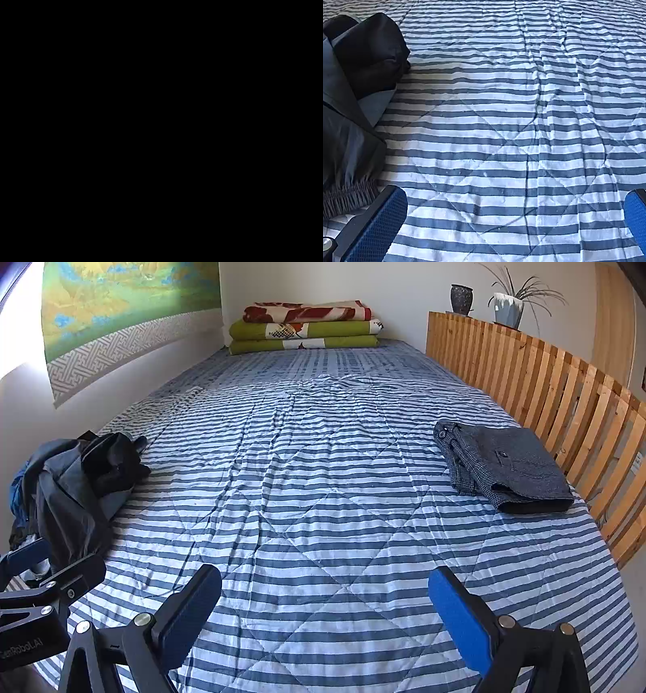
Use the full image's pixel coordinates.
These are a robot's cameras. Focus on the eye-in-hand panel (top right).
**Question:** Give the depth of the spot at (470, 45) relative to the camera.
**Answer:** 39.2 centimetres

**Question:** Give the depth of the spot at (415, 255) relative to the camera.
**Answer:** 20.4 centimetres

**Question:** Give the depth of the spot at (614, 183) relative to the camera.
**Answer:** 23.3 centimetres

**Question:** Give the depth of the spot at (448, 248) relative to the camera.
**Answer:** 20.7 centimetres

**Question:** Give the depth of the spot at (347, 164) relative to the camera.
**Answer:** 23.9 centimetres

